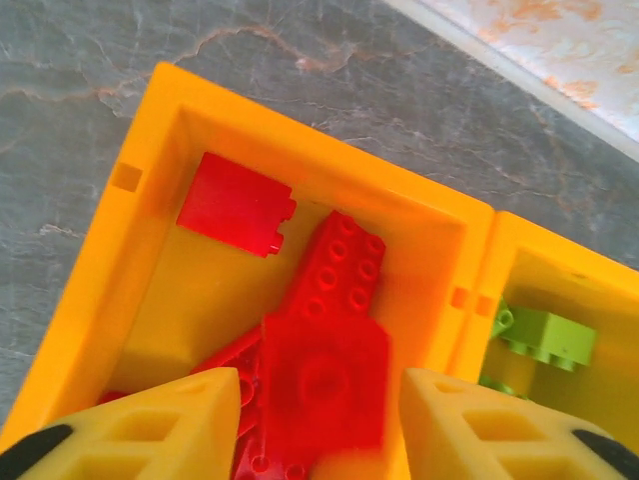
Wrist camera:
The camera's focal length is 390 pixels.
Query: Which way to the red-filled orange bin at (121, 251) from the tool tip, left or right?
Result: left
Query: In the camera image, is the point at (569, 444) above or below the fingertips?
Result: below
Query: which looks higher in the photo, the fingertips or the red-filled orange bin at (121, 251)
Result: the red-filled orange bin at (121, 251)
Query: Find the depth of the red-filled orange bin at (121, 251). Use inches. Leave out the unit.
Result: 4.3
